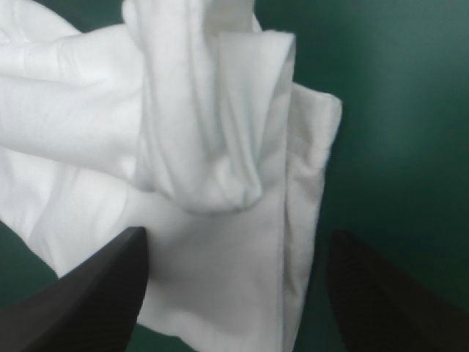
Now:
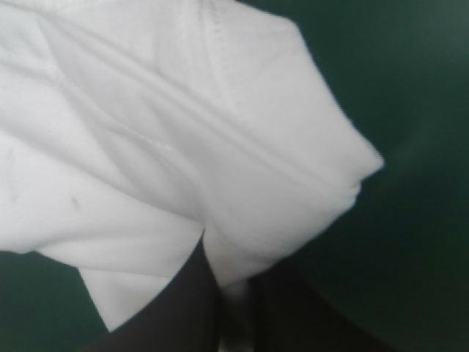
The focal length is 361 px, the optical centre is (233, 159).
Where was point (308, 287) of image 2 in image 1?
on the gripper
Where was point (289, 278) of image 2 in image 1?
on the gripper
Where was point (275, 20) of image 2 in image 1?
out of view
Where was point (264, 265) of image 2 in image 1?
on the gripper
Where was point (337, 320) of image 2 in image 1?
on the gripper
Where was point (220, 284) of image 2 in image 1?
on the gripper
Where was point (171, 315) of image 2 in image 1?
on the gripper
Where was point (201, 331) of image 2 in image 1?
on the gripper
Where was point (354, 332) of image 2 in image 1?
on the gripper
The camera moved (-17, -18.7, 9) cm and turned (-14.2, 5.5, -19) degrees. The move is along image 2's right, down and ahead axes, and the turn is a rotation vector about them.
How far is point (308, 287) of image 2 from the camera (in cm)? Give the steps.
In image 1: it moves with the camera, so can't triangulate
Depth by eye ≈ 8.3 cm
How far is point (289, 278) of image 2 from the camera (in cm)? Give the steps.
In image 1: it moves with the camera, so can't triangulate
Depth by eye ≈ 8.7 cm
